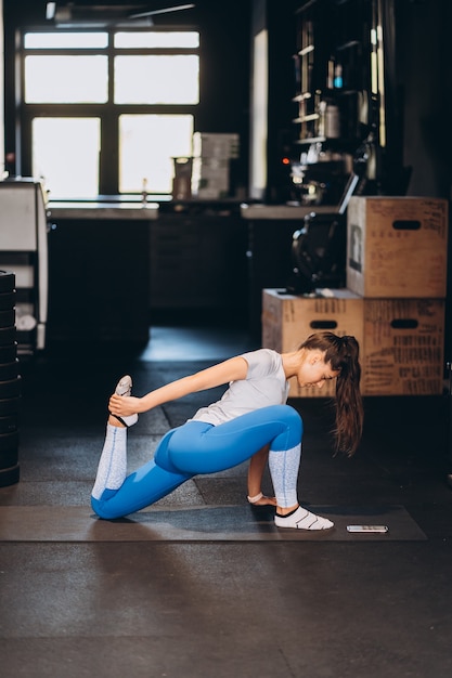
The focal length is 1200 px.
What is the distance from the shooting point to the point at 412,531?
13.9ft

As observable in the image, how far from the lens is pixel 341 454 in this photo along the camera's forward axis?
553cm

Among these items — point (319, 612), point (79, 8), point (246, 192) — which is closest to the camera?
point (319, 612)

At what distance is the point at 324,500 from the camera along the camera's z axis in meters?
4.66

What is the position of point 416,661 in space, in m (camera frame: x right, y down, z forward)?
(0.48, 0.81, 3.03)

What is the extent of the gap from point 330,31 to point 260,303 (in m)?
2.95

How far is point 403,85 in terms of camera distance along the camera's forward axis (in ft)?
26.5

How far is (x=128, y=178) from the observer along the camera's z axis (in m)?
14.6

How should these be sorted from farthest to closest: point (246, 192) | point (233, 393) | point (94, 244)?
point (246, 192)
point (94, 244)
point (233, 393)

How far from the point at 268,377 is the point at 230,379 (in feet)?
0.52

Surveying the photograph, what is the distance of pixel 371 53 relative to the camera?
320 inches

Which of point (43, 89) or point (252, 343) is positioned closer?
point (252, 343)

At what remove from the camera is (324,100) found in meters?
9.93

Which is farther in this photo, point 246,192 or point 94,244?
point 246,192

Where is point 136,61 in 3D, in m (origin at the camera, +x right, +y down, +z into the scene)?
(-1.08, -3.34, 14.41)

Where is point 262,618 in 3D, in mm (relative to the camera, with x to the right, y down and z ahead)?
(102, 776, 3320)

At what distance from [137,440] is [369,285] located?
1.85 meters

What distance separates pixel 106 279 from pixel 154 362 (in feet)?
4.15

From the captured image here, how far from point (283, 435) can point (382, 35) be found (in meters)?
4.19

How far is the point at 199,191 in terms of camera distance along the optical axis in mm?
12148

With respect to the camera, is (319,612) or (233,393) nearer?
(319,612)

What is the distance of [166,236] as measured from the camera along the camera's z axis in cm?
1134

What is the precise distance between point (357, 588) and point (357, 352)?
86 centimetres
